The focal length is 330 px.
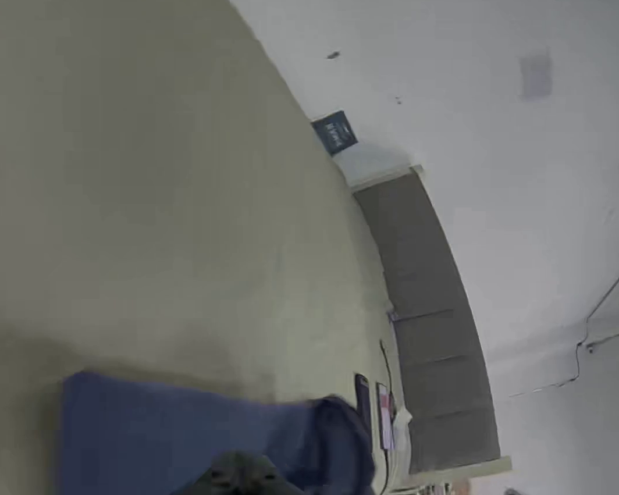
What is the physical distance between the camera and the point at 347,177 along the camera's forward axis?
1.505 meters

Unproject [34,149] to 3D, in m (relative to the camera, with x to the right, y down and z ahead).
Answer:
(-0.129, -0.057, 0.121)

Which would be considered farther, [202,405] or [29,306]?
[202,405]

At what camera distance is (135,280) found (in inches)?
6.37

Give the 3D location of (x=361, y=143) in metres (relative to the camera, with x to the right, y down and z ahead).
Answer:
(0.224, -0.436, 1.359)

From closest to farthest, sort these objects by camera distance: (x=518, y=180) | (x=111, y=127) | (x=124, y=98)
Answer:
1. (x=111, y=127)
2. (x=124, y=98)
3. (x=518, y=180)

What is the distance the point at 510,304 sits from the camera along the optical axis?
2750mm

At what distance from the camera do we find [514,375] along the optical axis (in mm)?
4310

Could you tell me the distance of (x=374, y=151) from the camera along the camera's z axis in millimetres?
1399

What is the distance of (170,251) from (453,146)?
4.889 feet

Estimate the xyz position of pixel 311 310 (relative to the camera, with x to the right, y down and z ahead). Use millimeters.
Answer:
(3, 83, 433)

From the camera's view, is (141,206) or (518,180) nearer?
(141,206)

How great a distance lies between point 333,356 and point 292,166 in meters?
0.331

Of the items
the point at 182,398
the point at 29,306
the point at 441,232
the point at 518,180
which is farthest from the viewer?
the point at 518,180

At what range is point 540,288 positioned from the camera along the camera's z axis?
8.289 feet

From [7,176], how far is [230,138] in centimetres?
27.3

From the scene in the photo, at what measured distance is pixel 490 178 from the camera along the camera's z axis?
1.566 meters

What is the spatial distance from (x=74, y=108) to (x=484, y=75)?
1402mm

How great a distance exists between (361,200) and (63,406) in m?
1.370

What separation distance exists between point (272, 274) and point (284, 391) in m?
0.121

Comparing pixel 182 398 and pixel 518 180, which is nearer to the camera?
pixel 182 398

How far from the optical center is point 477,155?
144.4cm

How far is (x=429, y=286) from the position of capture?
109.5cm
